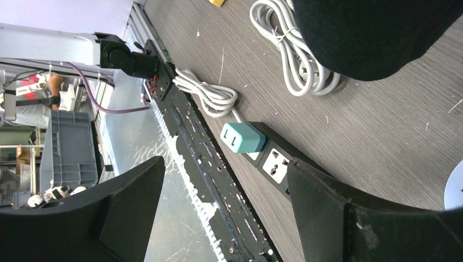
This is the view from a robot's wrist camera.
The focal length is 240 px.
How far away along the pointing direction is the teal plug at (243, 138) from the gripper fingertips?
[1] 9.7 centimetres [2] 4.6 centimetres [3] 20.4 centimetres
1
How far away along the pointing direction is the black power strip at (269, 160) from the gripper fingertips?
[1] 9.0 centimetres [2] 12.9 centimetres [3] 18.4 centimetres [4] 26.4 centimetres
1
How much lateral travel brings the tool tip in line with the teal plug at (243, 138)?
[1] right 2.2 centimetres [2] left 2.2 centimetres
1
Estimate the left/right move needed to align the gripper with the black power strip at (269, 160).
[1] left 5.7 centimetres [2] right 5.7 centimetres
2
